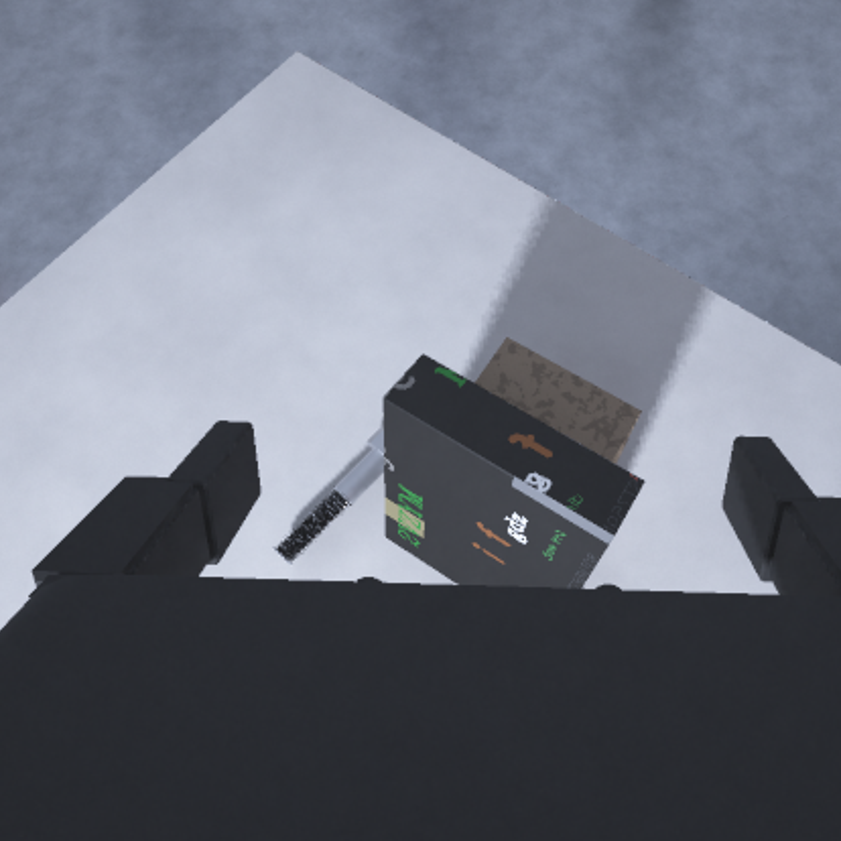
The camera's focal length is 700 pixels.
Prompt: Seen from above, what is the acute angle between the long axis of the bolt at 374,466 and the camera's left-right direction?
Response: about 46°

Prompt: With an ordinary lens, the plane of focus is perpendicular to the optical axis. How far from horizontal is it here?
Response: about 23°

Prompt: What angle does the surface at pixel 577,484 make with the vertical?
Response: about 76°

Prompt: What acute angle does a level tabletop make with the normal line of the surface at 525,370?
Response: about 90°

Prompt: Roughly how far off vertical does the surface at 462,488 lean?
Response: about 14°

